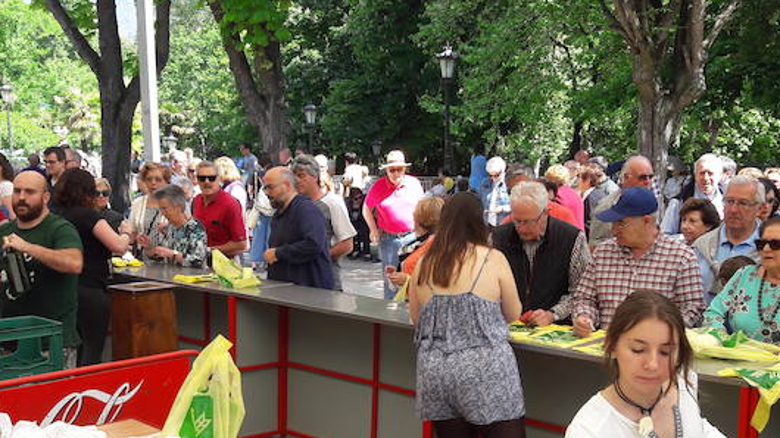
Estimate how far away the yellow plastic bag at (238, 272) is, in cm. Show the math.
Edges: (210, 261), (261, 283)
True size ≈ 39.9 cm
Size in the image = √((261 - 210)² + (283 - 261)²) = 56 px
Focal length ≈ 1070 px
Distance = focal length · true size / size in the image = 1070 · 39.9 / 56 = 762.4 cm
